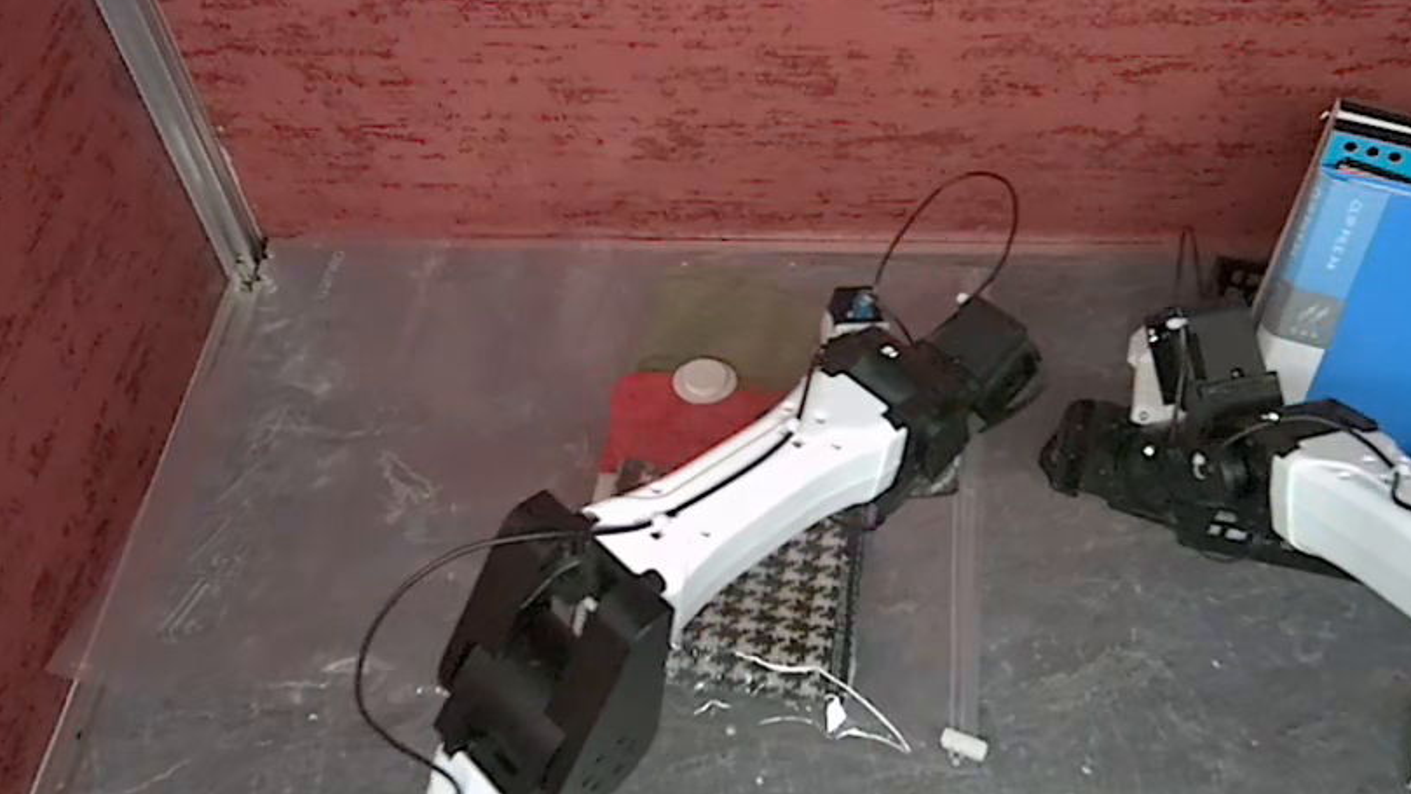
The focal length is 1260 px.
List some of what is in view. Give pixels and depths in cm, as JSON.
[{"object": "teal notebook", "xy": [1401, 150], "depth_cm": 87.5}]
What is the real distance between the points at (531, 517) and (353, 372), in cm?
64.3
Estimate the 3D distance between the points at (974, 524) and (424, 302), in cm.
55.4
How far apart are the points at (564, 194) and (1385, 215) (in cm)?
72.2
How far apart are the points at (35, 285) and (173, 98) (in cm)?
23.5
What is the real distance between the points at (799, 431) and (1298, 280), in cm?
43.8
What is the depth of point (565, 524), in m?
0.574
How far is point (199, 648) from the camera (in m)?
0.974
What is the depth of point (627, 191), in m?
1.217
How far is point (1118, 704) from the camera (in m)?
0.941
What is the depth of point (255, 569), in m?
0.994
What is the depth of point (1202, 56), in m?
1.085
